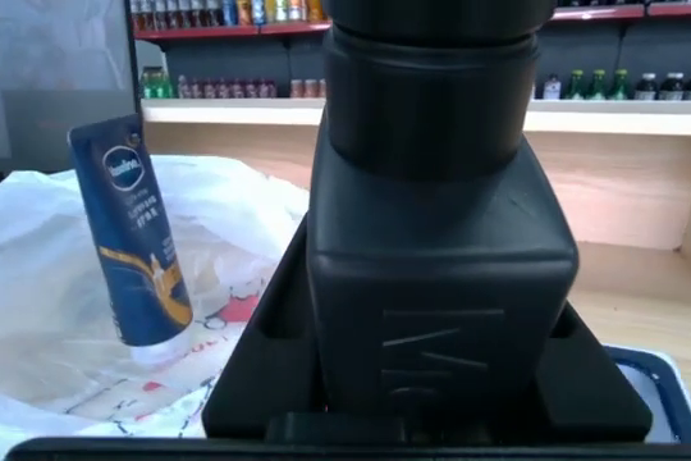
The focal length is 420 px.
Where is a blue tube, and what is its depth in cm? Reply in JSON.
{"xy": [137, 237], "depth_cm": 30.4}
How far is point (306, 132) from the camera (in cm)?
60.2
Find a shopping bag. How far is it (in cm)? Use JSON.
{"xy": [41, 231], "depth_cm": 35.3}
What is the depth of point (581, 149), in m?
0.512
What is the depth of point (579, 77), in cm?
163.2
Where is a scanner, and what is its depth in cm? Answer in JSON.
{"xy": [662, 378], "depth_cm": 23.1}
